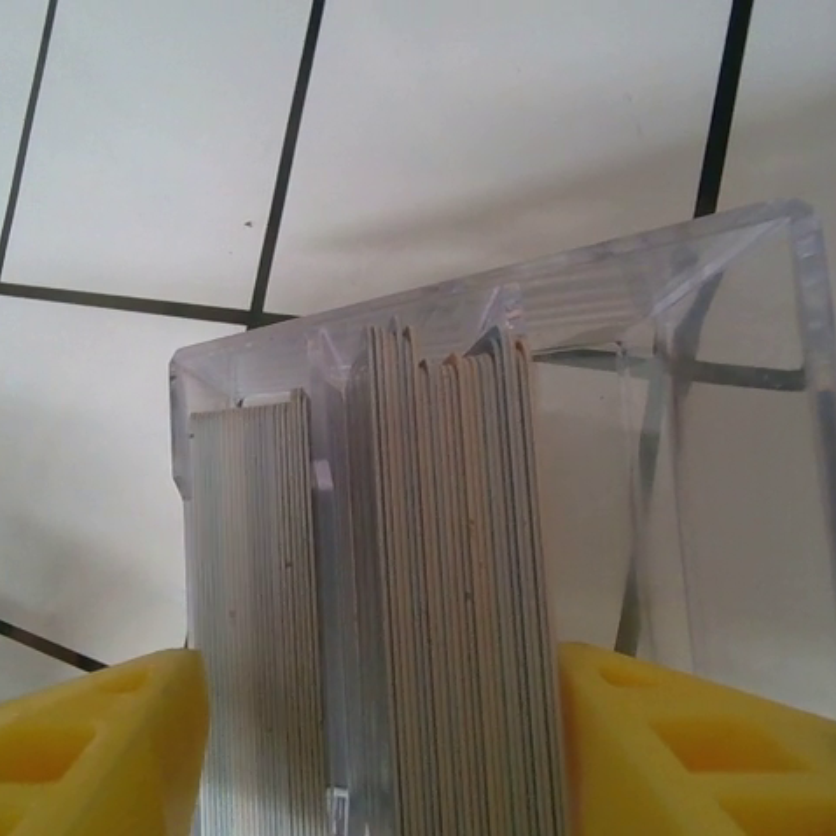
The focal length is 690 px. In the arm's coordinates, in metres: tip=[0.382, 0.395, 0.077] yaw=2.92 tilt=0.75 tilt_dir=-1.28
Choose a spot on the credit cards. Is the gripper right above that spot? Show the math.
Credit cards: pixel (443, 576)
Going straight down, the gripper lands at: (369, 682)
Offset right in the picture ≈ 0.013 m
Offset up in the picture ≈ 0.014 m
Picture right, in the arm's axes = (cos(yaw), sin(yaw)) = (cos(2.92), sin(2.92)) = (-0.976, 0.220)
Picture up, in the arm's axes = (-sin(yaw), cos(yaw)) = (-0.220, -0.976)
Move = offset right * picture right + offset up * picture up = 0.013 * (-0.976, 0.220) + 0.014 * (-0.220, -0.976) = (-0.016, -0.011) m
Goal = tip + move = (0.382, 0.395) + (-0.016, -0.011) = (0.366, 0.384) m
Distance to move = sqrt((-0.016)^2 + (-0.011)^2) = 0.019 m
Lined up (within 0.02 m)? 0.019 < 0.02, so yes
